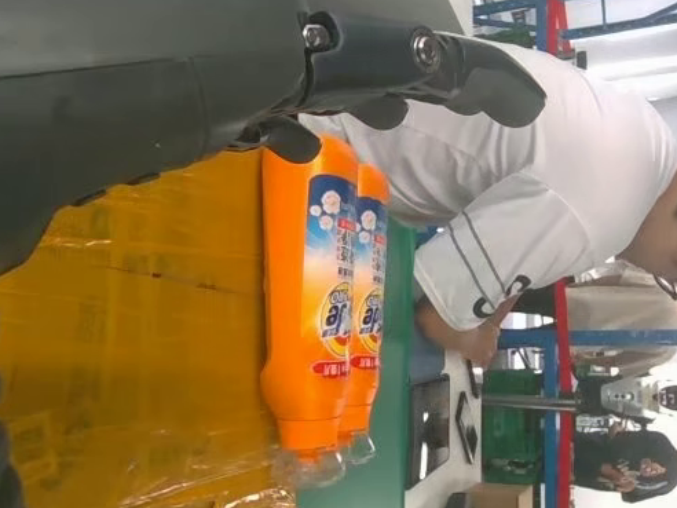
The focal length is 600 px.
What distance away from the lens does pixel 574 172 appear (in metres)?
0.728

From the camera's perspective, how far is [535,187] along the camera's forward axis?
72.7cm

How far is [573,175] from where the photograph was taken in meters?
0.727

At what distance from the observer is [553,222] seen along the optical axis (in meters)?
0.723

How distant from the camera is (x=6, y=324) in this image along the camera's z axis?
304 millimetres
